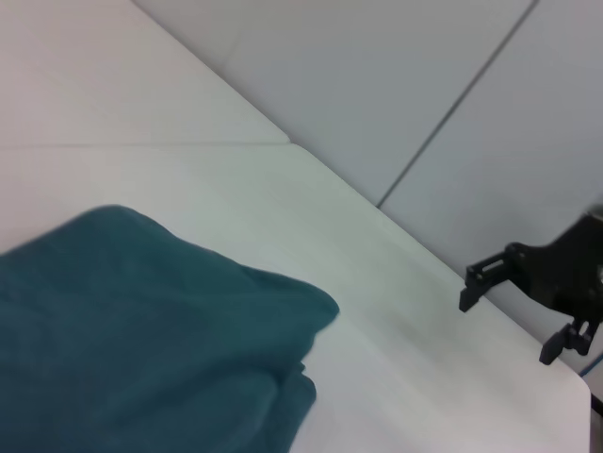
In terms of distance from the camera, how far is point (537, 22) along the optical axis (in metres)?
0.758

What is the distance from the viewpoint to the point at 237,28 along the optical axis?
0.994 metres

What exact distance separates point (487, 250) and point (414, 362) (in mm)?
330

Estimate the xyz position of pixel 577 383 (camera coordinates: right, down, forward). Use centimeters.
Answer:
(38.0, 20.8, 78.1)

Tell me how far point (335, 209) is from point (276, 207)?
0.439ft

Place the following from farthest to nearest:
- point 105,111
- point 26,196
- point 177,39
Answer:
1. point 177,39
2. point 105,111
3. point 26,196

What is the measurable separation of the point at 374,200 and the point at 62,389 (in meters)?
0.658

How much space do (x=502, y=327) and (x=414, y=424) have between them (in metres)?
0.355

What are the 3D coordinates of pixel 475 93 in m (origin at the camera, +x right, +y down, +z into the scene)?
(0.253, -0.190, 0.812)

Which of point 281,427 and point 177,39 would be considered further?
point 177,39

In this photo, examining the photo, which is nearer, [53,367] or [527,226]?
[53,367]

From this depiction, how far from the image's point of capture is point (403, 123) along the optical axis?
87.2cm

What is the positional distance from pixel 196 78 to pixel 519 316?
0.624 m

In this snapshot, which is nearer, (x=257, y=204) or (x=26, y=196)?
(x=26, y=196)

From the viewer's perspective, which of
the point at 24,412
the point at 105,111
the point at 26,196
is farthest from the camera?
the point at 105,111

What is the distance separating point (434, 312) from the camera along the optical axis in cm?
70.9

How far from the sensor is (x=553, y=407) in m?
0.677

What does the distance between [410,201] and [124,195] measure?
1.615 feet

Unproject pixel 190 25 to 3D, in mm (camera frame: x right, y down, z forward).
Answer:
(-188, -369, 1044)

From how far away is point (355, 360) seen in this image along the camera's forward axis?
0.522 meters

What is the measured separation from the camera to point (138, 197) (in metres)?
0.543

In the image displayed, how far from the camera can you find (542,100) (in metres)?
0.771

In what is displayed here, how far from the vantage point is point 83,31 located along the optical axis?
824mm
